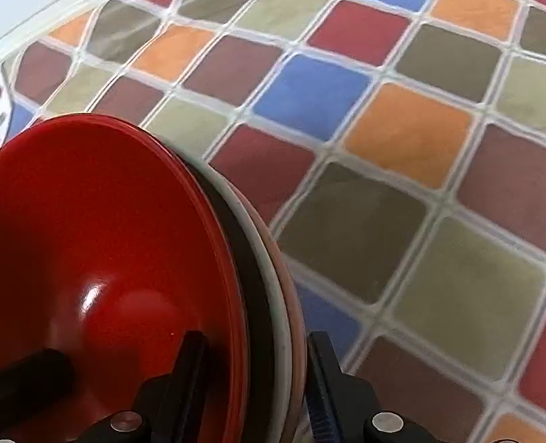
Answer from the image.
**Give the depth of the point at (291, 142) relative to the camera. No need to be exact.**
approx. 26 cm

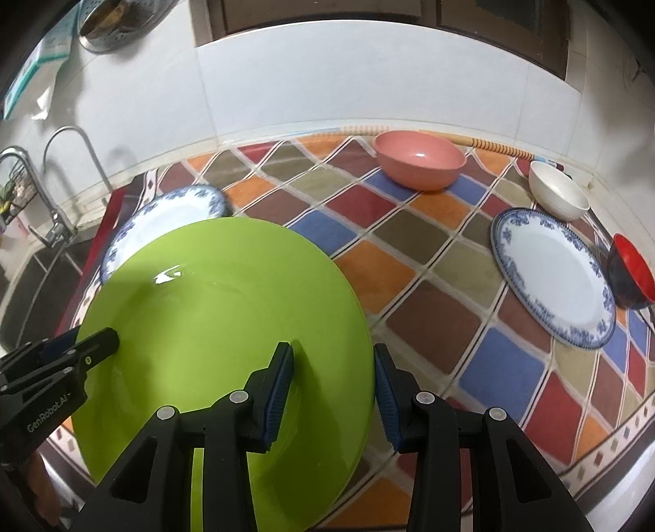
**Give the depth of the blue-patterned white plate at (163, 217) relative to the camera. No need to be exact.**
approx. 30 cm

